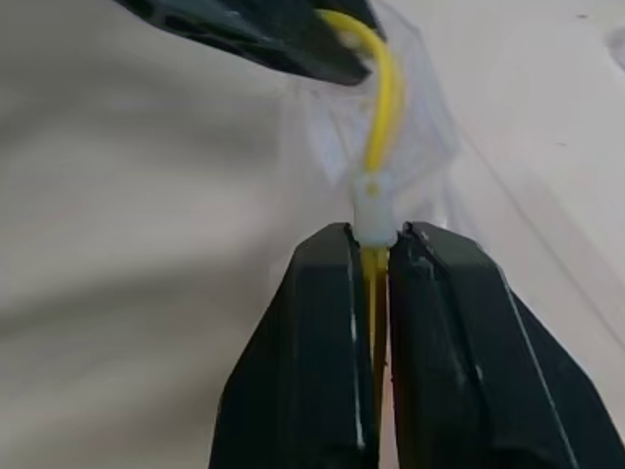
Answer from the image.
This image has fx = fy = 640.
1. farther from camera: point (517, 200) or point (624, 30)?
point (624, 30)
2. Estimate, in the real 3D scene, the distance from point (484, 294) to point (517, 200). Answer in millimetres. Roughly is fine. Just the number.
214
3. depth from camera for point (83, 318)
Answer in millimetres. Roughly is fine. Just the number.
169
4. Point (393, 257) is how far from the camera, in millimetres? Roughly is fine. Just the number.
83
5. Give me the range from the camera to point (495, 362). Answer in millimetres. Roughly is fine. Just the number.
64
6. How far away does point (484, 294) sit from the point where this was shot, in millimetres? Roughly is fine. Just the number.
72
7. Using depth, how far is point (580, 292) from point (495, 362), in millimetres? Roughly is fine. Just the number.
214
